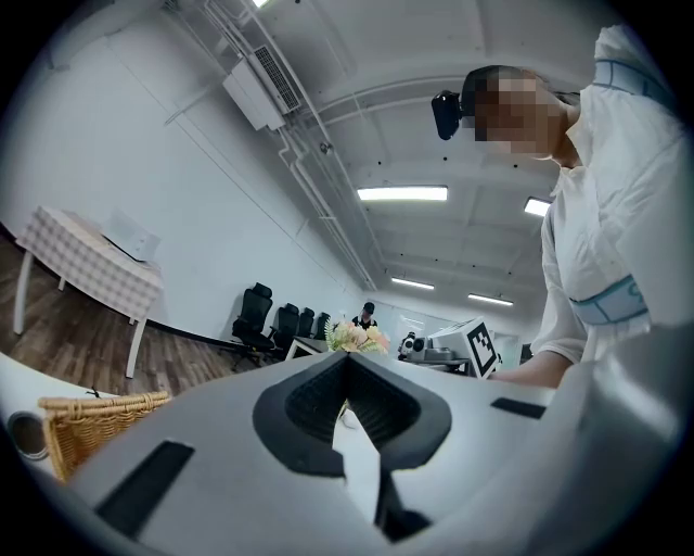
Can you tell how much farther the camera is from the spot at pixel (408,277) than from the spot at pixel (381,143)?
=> 10.9 ft
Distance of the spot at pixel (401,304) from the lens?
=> 17.7 ft
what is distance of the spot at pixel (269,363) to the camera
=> 8.0 ft
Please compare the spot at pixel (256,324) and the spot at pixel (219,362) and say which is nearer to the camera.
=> the spot at pixel (219,362)
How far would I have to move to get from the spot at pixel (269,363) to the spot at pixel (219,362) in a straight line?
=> 3.2 ft
